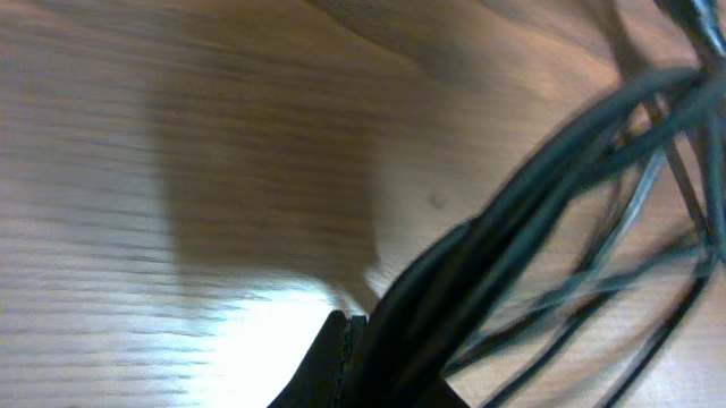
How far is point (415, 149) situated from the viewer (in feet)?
0.35

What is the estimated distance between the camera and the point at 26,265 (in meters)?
0.09

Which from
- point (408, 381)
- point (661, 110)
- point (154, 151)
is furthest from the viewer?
point (661, 110)

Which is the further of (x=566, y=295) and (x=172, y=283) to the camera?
(x=566, y=295)

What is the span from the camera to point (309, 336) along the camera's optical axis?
11.3 centimetres

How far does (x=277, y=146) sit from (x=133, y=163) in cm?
3.5

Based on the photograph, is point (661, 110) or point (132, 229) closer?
point (132, 229)

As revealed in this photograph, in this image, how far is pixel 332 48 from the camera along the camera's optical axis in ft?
0.31

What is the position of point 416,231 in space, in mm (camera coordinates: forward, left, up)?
(112, -16, -8)

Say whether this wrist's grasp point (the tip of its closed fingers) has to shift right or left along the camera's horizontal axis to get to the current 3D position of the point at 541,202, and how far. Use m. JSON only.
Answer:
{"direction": "right", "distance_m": 0.059}

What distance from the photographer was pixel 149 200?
93mm

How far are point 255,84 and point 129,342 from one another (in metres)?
0.08

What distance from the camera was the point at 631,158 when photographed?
12.5 centimetres

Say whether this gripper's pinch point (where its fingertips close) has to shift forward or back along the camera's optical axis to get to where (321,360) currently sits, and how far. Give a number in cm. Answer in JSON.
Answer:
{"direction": "back", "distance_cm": 2.6}

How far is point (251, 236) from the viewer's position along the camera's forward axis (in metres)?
0.10

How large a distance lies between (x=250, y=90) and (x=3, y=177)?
60mm

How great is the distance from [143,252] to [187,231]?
0.01m

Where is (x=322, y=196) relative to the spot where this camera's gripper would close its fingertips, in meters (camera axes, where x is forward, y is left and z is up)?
(0.008, 0.011, 0.036)

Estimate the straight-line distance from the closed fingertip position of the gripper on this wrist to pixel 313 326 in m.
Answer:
0.02

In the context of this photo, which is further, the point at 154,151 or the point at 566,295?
the point at 566,295

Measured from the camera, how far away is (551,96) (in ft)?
0.37

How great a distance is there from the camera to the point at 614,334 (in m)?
0.14

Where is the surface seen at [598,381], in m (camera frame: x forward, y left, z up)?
(0.148, -0.095, -0.072)

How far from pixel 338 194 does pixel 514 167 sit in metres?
0.06

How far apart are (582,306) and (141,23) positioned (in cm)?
16.3

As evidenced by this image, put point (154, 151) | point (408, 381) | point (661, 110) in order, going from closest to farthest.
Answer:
point (408, 381) → point (154, 151) → point (661, 110)

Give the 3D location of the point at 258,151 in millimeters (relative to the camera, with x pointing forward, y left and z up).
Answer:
(96, 28, 14)
